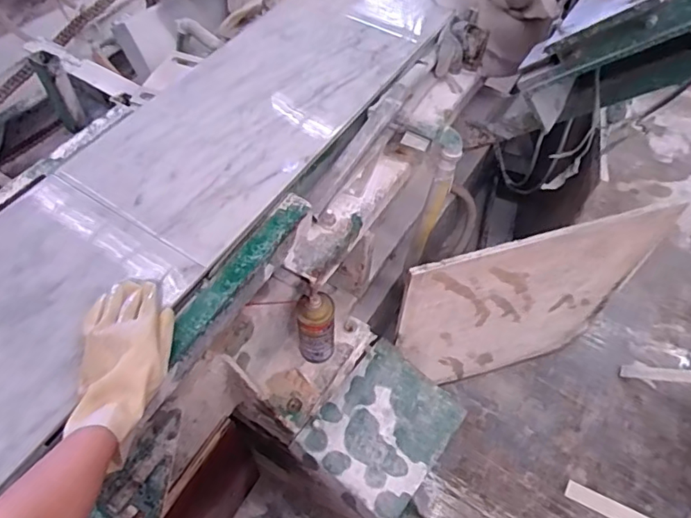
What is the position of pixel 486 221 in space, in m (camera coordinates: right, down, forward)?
(0.407, -0.110, 1.489)

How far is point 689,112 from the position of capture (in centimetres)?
182.7

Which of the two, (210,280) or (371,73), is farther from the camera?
(371,73)

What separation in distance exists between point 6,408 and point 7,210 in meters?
0.279

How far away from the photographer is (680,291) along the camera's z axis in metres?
1.514

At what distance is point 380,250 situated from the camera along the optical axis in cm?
107.7

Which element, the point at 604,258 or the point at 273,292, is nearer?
the point at 273,292

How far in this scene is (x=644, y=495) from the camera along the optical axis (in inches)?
48.52

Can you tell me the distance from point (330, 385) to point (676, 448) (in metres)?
0.960

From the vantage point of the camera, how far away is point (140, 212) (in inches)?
26.99

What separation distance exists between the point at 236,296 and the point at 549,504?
0.977 metres

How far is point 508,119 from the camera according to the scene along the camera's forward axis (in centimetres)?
98.8

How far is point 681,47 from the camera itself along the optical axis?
773mm

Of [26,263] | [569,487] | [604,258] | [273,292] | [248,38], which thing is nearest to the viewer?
[26,263]

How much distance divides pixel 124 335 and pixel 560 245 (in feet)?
2.382

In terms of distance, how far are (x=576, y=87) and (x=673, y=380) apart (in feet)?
3.003

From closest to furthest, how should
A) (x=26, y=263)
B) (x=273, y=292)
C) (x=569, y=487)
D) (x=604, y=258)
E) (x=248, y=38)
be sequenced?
(x=26, y=263), (x=273, y=292), (x=248, y=38), (x=604, y=258), (x=569, y=487)

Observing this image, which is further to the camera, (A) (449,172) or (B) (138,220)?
(A) (449,172)

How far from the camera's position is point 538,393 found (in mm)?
1310

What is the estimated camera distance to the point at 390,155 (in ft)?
2.732

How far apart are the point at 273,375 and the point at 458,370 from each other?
0.534m

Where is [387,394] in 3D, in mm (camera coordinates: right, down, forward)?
(78, 251, 957)

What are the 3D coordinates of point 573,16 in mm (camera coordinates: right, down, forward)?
(323, -343, 727)
